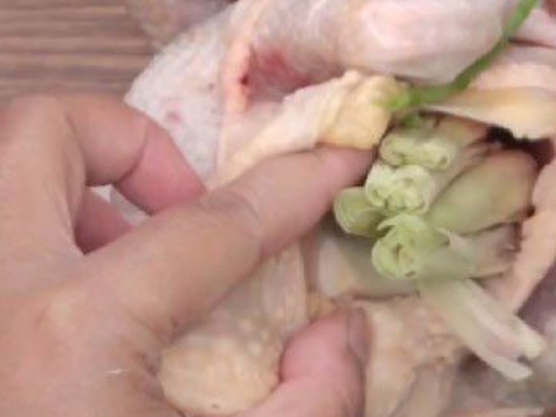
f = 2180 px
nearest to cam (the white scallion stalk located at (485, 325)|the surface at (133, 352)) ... the surface at (133, 352)
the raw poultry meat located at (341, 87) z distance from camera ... 61 centimeters
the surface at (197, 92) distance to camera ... 64 centimeters
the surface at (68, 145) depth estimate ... 58 centimeters
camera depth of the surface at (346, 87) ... 61 centimeters
